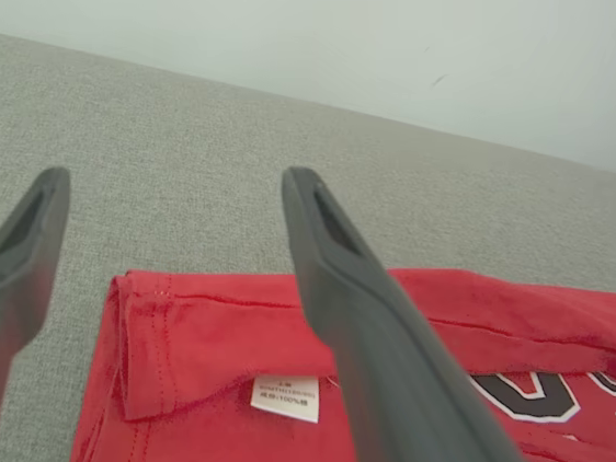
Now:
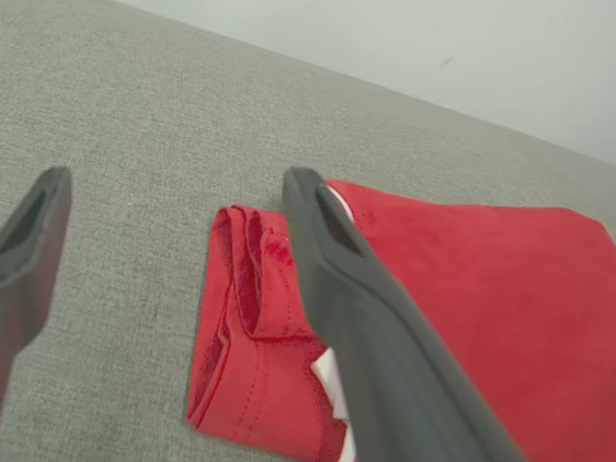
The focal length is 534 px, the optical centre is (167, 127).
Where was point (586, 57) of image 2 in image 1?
[574, 63]
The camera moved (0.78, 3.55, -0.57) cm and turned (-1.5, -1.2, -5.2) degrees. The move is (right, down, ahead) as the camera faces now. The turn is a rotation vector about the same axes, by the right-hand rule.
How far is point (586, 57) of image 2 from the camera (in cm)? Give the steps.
Same point in image 1: (574, 63)
Lens distortion: too large to triangulate
Depth ~ 62.4 cm
